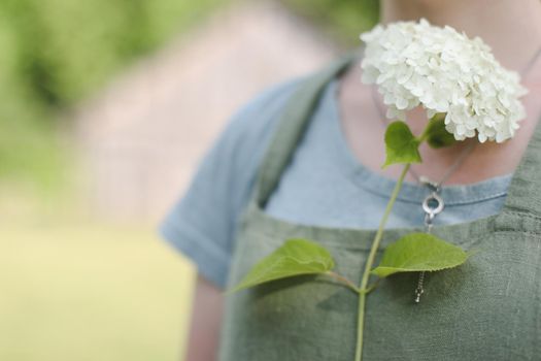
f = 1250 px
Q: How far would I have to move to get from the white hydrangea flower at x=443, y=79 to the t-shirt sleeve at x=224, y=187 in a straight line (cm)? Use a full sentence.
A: The estimated distance from the t-shirt sleeve at x=224, y=187 to the white hydrangea flower at x=443, y=79 is 27.6 centimeters.
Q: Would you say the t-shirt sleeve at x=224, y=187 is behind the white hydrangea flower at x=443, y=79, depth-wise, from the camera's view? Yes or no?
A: Yes.
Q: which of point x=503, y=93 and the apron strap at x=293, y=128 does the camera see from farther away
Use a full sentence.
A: For point x=503, y=93 versus the apron strap at x=293, y=128, the deeper object is the apron strap at x=293, y=128.
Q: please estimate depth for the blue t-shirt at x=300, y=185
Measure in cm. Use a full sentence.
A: The distance between the lens and the blue t-shirt at x=300, y=185 is 97.6 centimeters.
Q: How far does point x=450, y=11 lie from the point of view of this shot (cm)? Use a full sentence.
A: Point x=450, y=11 appears at a camera distance of 94.1 centimeters.
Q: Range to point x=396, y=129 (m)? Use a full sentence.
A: The distance between the lens and point x=396, y=129 is 0.858 meters.
